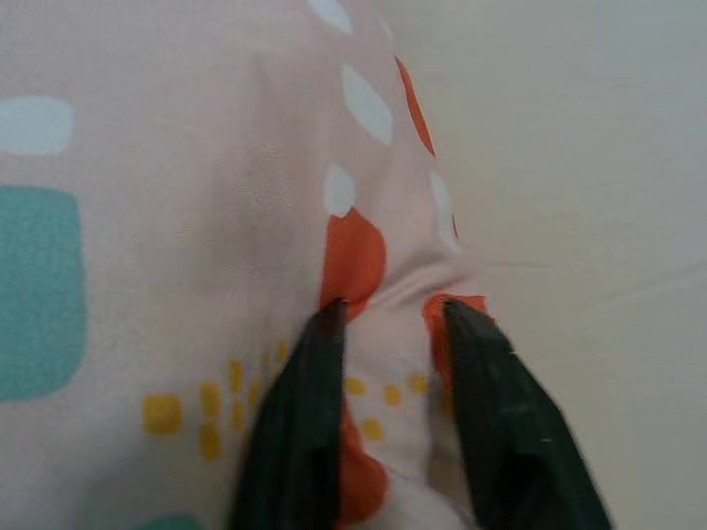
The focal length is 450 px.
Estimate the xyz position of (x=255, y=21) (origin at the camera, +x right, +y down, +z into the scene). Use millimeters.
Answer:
(-21, -50, 93)

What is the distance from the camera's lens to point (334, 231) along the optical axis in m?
0.104

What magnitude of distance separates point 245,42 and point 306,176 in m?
0.029

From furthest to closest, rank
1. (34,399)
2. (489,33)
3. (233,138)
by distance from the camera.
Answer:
(489,33) → (233,138) → (34,399)

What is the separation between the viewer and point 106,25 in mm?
77

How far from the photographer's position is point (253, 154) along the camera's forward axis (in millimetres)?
83

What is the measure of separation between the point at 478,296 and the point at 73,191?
112 millimetres

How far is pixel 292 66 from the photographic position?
95mm

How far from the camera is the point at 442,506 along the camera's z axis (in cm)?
8.9

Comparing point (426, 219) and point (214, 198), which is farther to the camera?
point (426, 219)

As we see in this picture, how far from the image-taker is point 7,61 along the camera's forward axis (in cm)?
6.7

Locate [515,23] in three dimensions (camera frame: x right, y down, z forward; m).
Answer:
(0.106, -0.157, 0.293)

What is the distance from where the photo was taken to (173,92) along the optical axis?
0.077m

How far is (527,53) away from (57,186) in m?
0.281

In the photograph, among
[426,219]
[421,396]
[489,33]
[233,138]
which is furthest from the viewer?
[489,33]

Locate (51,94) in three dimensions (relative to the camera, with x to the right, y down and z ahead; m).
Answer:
(-0.047, -0.026, 0.068)

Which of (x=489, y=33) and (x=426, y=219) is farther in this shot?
(x=489, y=33)

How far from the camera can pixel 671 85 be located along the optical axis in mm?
233

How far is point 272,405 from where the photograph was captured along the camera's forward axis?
78mm

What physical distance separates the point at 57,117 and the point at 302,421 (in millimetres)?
61

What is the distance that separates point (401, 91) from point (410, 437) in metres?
0.106

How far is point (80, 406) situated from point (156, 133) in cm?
4.3

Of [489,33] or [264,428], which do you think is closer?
[264,428]
